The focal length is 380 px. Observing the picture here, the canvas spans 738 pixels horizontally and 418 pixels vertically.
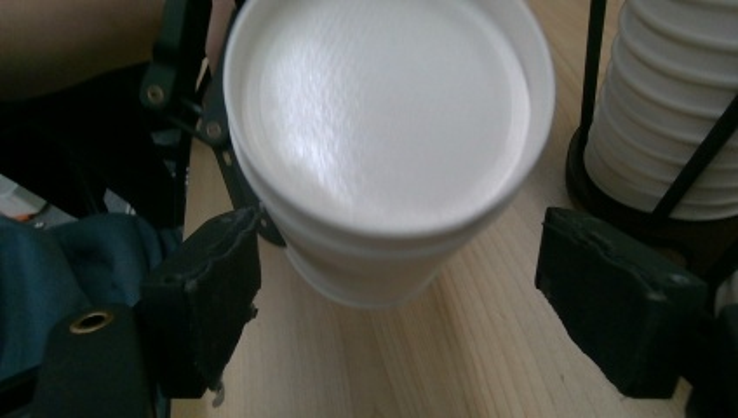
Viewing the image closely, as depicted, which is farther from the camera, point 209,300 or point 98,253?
point 98,253

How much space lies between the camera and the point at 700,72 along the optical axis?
13.6 centimetres

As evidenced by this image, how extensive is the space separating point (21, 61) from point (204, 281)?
11.67 inches

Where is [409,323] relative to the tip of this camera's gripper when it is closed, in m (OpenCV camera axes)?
(0.016, 0.057, 0.106)

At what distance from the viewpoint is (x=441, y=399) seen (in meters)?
0.193

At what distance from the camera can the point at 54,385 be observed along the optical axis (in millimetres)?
51

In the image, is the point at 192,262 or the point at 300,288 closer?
the point at 192,262

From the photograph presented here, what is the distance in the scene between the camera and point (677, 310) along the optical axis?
0.061 metres

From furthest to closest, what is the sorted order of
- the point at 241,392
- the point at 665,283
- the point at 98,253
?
the point at 98,253 → the point at 241,392 → the point at 665,283

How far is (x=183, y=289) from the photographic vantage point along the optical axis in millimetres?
63

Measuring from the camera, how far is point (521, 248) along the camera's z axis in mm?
224

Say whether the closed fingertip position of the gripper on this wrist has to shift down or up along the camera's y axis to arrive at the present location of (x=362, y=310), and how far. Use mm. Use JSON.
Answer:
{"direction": "down", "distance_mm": 54}

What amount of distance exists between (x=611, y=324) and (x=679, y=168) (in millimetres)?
143

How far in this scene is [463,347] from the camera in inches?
8.01

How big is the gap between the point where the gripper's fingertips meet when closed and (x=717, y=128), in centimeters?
13.1

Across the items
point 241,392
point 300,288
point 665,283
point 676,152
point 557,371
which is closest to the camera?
point 665,283

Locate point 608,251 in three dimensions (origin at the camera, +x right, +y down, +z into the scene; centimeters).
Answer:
(4.7, 0.8, 7.3)

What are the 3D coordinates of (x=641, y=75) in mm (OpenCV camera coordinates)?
(115, -56, 156)

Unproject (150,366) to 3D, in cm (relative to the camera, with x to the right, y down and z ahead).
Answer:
(-3.4, 2.5, 5.9)

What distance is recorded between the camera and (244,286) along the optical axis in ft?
0.268

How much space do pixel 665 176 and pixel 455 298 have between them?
4.72 inches

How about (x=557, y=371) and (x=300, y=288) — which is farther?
(x=300, y=288)

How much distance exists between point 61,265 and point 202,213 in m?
0.105

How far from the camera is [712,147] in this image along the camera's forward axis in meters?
0.146

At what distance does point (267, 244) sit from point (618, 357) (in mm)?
244

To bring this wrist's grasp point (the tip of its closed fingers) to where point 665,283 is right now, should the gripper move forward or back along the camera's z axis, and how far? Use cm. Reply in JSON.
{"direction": "back", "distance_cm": 5.1}

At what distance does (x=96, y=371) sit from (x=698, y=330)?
0.093m
